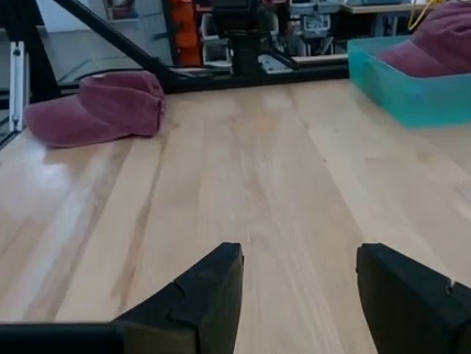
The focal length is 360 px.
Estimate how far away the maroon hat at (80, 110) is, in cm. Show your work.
True span ≈ 18.6 cm
Opposite edges: (25, 118), (162, 100)
Apparent span = √((162 - 25)² + (118 - 100)²) = 138 px
Depth = focal length × true span / apparent span = 360 × 18.6 / 138 = 48.5 cm
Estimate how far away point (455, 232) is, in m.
0.30
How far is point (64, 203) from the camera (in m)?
0.37
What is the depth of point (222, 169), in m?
0.41
